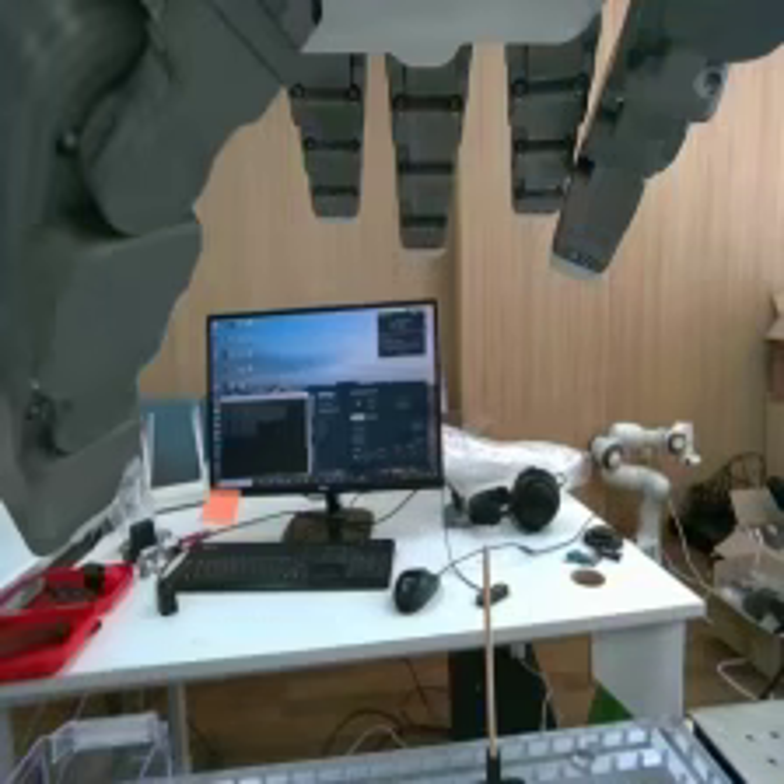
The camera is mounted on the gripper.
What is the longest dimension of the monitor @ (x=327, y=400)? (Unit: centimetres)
54.0
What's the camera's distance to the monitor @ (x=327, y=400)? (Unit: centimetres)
110.5
